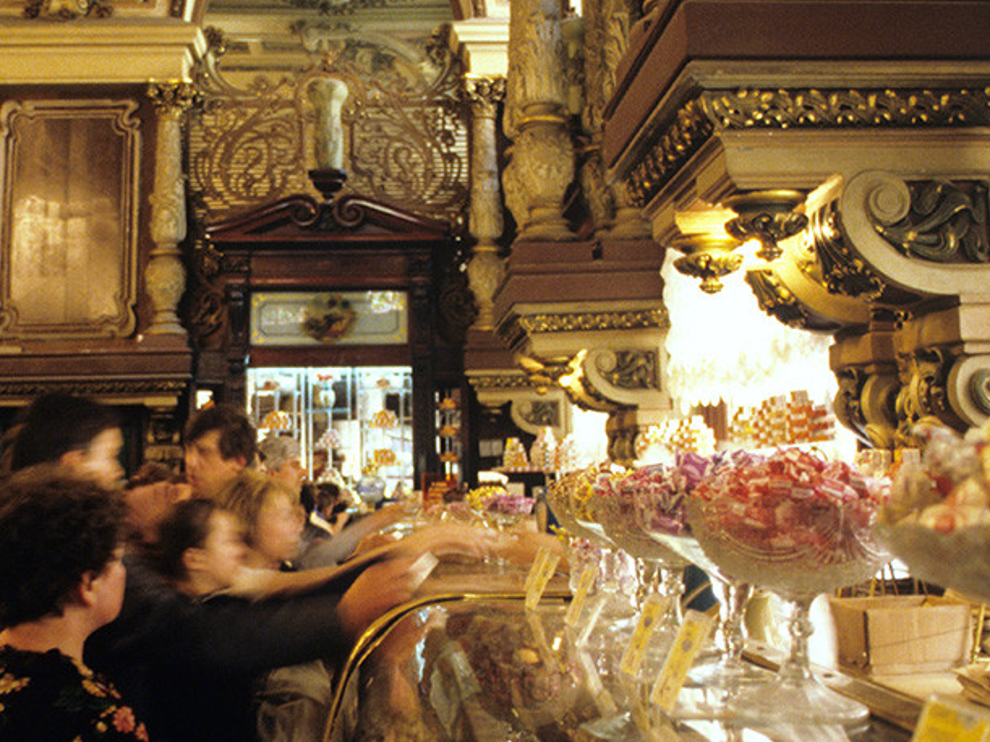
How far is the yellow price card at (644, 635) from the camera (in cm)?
168.5
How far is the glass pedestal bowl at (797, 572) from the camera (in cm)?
143.7
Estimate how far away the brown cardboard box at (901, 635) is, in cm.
188.3
